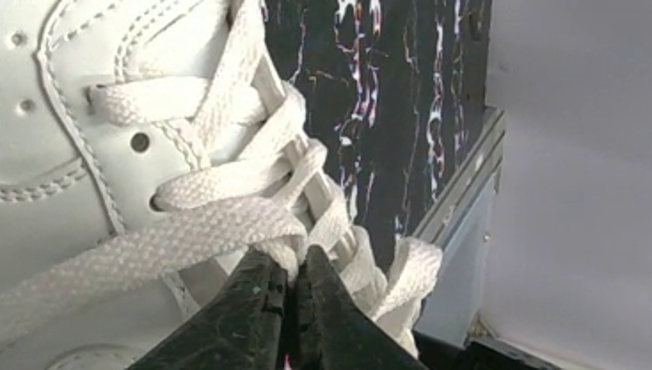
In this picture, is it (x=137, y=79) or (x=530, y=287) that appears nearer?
(x=137, y=79)

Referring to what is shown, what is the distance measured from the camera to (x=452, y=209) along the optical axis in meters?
0.640

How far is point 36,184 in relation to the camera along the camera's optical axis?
0.468 ft

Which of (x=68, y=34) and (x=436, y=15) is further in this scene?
(x=436, y=15)

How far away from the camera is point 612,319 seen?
76.4 centimetres

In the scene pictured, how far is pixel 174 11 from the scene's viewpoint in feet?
0.483

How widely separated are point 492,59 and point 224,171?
1.767ft

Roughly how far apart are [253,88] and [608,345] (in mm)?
711

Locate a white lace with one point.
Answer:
[79, 280]

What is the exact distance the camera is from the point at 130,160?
0.147 metres

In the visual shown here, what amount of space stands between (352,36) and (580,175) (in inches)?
14.85

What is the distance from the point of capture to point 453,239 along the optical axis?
667mm

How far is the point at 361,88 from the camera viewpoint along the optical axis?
41.5 cm

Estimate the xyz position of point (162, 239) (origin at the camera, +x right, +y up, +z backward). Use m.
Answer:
(-0.028, -0.009, -0.133)

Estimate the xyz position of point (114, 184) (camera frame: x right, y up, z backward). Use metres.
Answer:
(-0.041, 0.000, -0.147)

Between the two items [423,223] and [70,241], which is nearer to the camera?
[70,241]

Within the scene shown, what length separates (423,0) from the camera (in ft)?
1.538

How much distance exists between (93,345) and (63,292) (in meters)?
0.032
